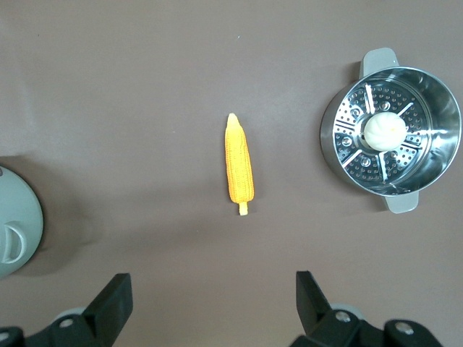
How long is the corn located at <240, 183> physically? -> 20.9 centimeters
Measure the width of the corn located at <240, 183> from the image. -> 4.6 centimeters
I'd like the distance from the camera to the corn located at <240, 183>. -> 56.0 centimeters
